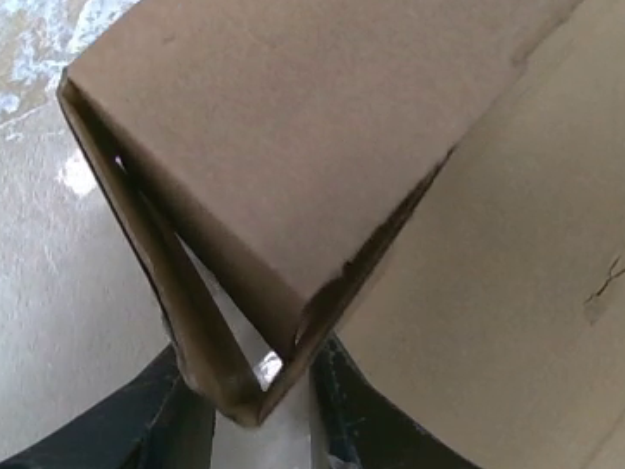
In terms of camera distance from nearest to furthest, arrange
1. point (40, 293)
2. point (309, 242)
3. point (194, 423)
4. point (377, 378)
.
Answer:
point (309, 242)
point (194, 423)
point (40, 293)
point (377, 378)

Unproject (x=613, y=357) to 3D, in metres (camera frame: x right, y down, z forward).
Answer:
(0.095, 0.039, 0.214)

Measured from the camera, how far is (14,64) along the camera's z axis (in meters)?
0.17

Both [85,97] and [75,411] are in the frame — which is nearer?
[85,97]

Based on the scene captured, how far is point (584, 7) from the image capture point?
0.21m

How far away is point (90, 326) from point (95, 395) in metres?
0.02

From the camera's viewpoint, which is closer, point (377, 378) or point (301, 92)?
point (301, 92)

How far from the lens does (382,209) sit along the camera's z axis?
87mm

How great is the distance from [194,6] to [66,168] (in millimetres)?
99

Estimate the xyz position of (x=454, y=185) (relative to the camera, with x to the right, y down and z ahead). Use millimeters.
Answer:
(42, -15, 201)

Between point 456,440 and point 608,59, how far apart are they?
0.422 feet

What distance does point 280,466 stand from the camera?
18.8cm

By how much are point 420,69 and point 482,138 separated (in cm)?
11.8

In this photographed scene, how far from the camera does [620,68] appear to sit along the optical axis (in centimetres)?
21.5

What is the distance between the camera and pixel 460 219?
0.658ft

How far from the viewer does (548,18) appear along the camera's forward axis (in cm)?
9.4

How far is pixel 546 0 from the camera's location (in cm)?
9.4

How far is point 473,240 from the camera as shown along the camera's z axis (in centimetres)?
20.1

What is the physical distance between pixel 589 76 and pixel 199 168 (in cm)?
16.7

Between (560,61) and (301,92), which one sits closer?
(301,92)

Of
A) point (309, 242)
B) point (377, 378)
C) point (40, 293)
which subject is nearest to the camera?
point (309, 242)

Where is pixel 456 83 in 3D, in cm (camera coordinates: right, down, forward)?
(1.9, -2.0, 9.1)

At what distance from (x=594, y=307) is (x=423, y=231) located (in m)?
0.06
